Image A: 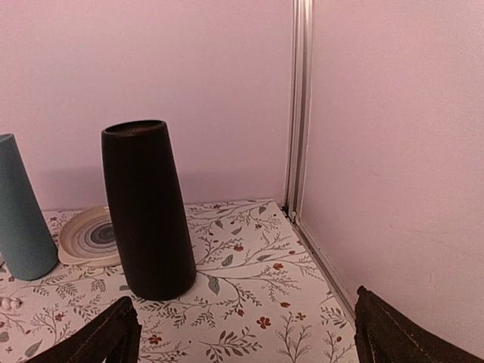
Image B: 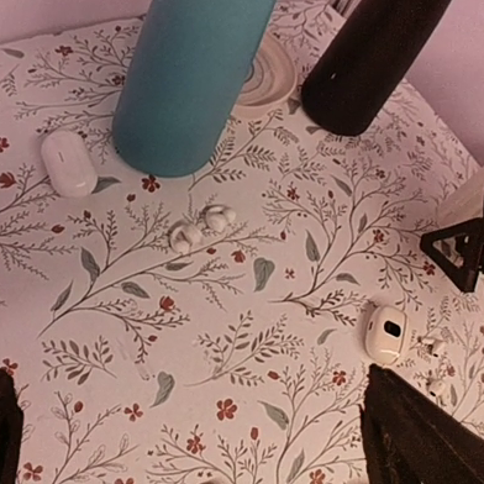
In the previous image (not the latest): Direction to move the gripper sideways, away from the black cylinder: right.
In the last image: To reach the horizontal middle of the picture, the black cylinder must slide left.
